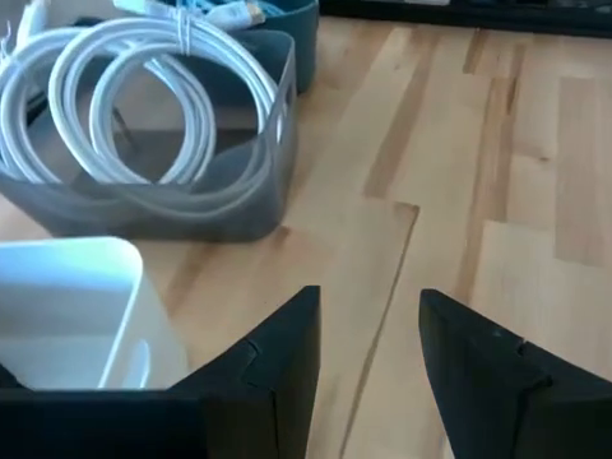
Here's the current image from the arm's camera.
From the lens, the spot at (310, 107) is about 0.374 meters away.
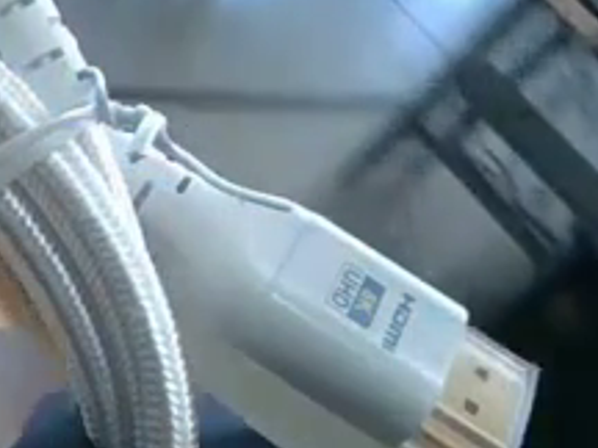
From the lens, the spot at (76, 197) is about 0.085 meters away.
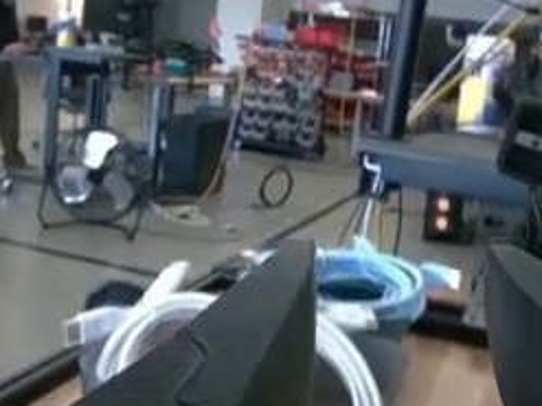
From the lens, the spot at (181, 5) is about 4.481 meters away.
